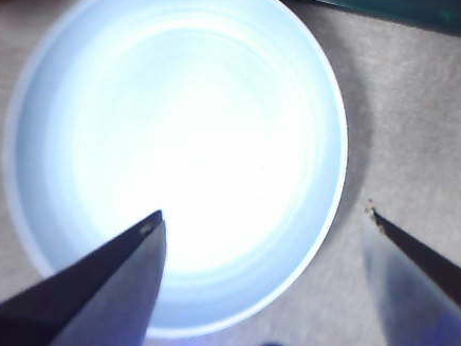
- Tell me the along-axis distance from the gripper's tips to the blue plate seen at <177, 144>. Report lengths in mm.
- 144mm
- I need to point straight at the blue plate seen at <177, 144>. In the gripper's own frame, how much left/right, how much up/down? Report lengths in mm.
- left by 51mm, down by 37mm
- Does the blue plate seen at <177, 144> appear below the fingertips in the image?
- no
